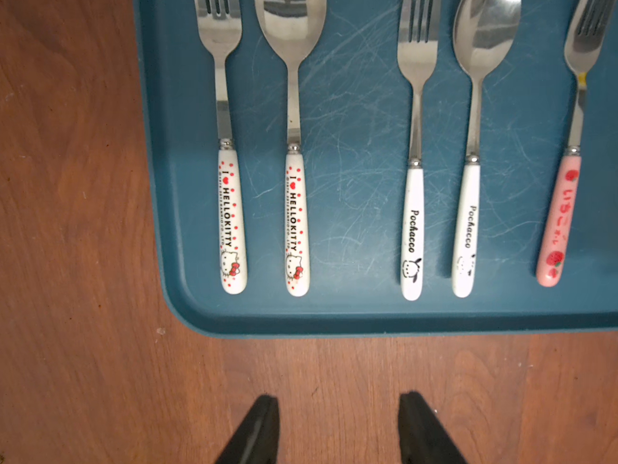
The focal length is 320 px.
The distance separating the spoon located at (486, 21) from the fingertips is 18.6 cm.
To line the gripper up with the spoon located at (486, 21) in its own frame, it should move 7.8 cm to the right and 9.8 cm up.
